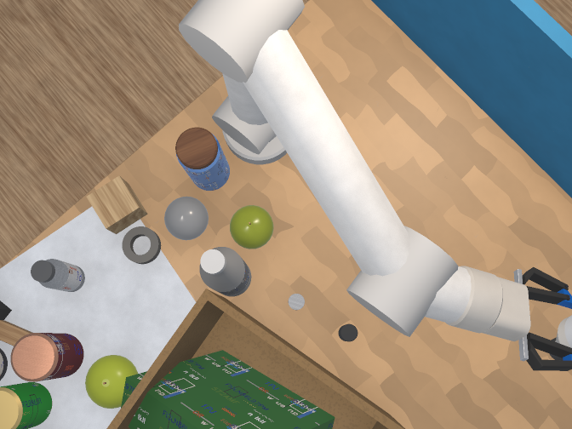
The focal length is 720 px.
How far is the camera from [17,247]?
1733 millimetres

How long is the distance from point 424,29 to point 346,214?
45.7 cm

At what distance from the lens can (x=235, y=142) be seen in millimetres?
1104

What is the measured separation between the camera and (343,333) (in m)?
1.015

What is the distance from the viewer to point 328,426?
0.926 meters

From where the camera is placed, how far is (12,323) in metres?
1.098

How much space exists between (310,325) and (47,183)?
37.37 inches

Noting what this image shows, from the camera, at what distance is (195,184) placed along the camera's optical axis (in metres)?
1.116

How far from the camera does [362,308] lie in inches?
42.91

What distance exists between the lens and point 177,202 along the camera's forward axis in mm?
1067

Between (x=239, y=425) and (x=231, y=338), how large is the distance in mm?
230

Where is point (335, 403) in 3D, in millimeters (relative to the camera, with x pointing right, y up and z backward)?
(74, -281, -1064)

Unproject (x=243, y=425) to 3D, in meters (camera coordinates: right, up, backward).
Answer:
(-0.051, -0.256, -0.868)

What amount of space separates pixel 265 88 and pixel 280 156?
39.5cm

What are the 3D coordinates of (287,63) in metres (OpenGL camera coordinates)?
(0.001, 0.152, -0.718)

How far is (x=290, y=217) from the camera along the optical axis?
111.7 centimetres

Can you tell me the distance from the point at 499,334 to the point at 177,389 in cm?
40.6
